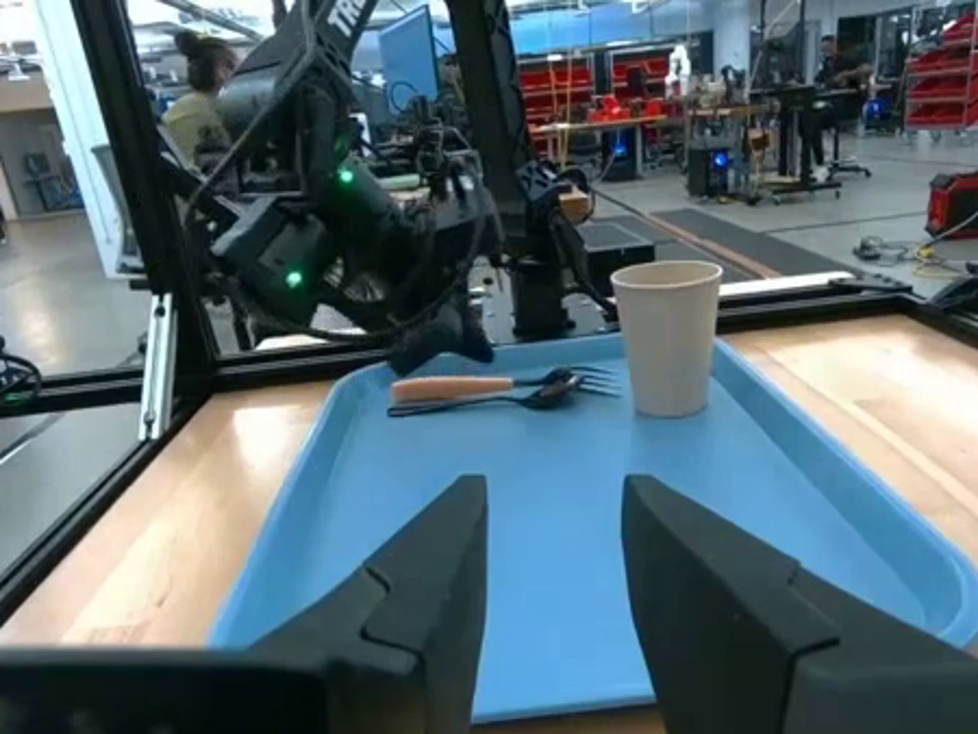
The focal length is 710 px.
Q: Left of the end effector or right of it, where's the cup seen at (668, 289)?
A: right
Q: Distance from the jaw tips to the cup seen at (668, 289) along the approach axis, in inches? Leave out the unit.
A: 15.2
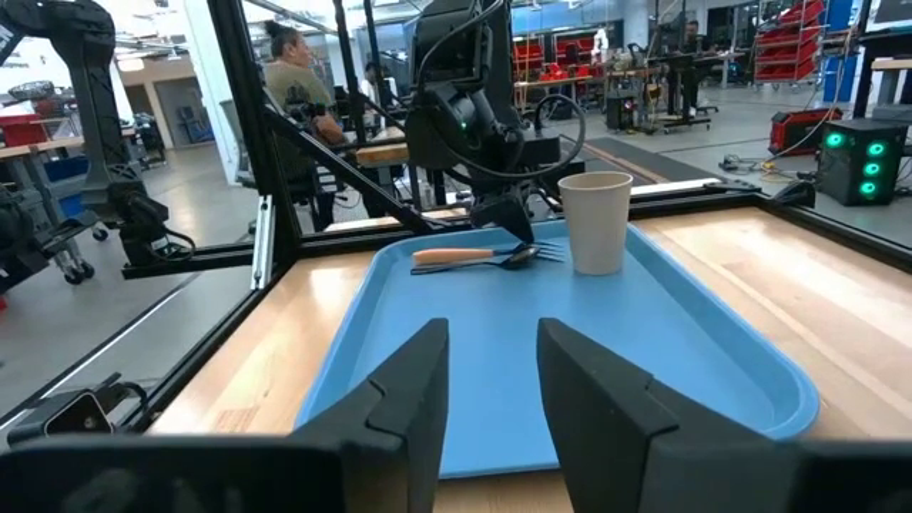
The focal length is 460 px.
Q: Left of the end effector or right of it, where's the tray seen at (644, 311)?
A: right
Q: Distance from the jaw tips to the tray seen at (644, 311) along the approach axis, in inches? Leave out the unit.
A: 11.6
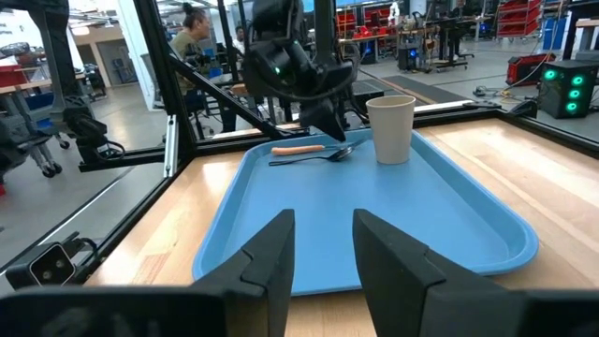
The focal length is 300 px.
Q: Left of the end effector or right of it, where's the cup seen at (389, 108)?
A: right
Q: Distance from the jaw tips to the cup seen at (389, 108) along the approach axis, in inches? Leave out the unit.
A: 15.1
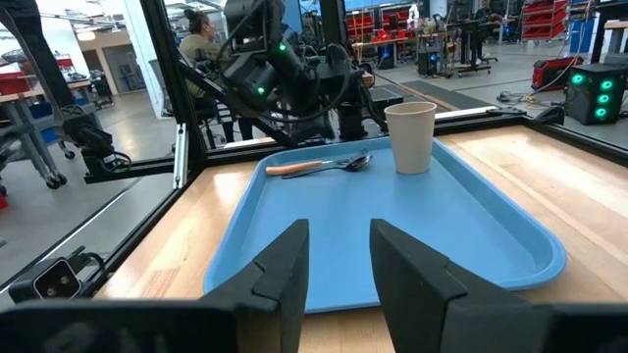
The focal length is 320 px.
Q: Left of the end effector or right of it, where's the tray seen at (442, 204)?
A: right
Q: Distance from the jaw tips to the tray seen at (442, 204) along the approach axis, in inches? Leave out the unit.
A: 11.2
